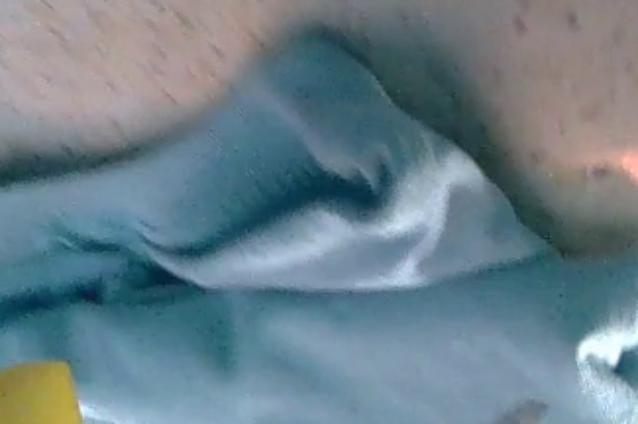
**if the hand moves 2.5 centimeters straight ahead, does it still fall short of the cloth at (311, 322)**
yes

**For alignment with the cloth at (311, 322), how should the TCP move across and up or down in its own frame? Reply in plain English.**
Move 1.0 centimeters left and 3.9 centimeters down.

